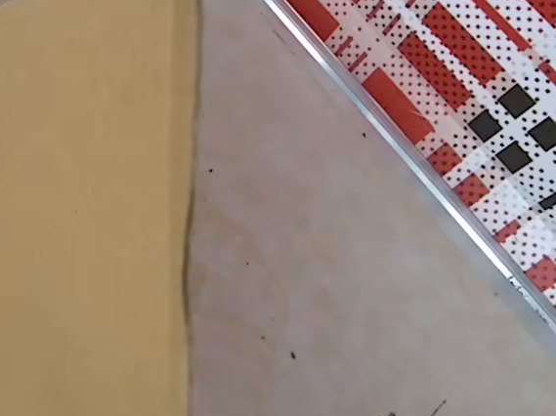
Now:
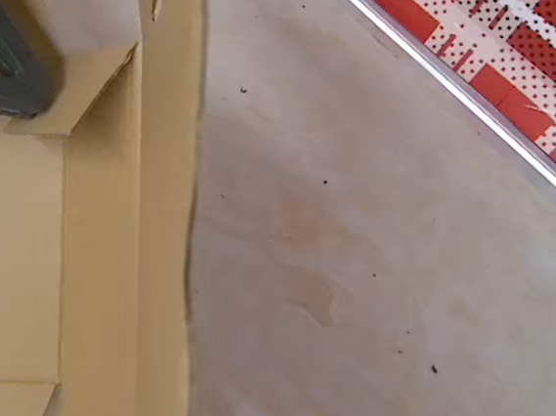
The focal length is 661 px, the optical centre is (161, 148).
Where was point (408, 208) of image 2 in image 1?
[287, 201]
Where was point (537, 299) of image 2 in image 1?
[396, 294]
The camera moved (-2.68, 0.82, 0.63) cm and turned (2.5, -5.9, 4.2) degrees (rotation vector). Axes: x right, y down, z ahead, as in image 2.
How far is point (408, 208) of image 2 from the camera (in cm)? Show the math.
Same point in image 1: (287, 201)
Lens distortion: small
Without the rotation = (287, 201) rotated by (-2.5, 5.9, -4.2) degrees = (365, 220)
Shift in x = 365 − 408 = -43 px
Pixels from centre = 365 − 161 = 204 px
Depth = (focal length × move right − pixels from centre × move ahead) / shift = (661 × (-2.68) − 204 × 0.63) / (-43) = (-1771.48 − 128.52) / (-43) = -1900 / (-43) = 44.2 cm
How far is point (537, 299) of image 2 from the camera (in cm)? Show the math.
Same point in image 1: (396, 294)
Lens distortion: small, but non-square pixels can throw off triangulation
Estimated depth ≈ 41.7 cm
